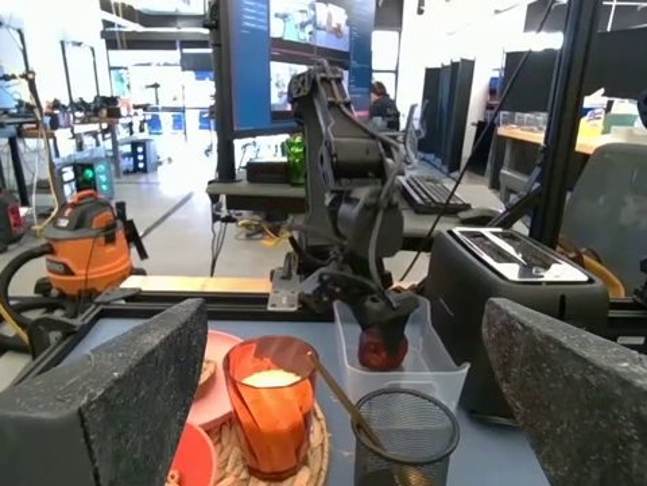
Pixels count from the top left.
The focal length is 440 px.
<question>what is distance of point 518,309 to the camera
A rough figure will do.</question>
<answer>4 inches</answer>
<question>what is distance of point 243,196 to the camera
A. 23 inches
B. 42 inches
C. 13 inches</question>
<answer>B.</answer>
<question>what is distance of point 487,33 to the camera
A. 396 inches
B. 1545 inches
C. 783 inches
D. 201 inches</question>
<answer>D.</answer>
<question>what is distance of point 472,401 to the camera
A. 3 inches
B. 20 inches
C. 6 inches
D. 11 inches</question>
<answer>B.</answer>
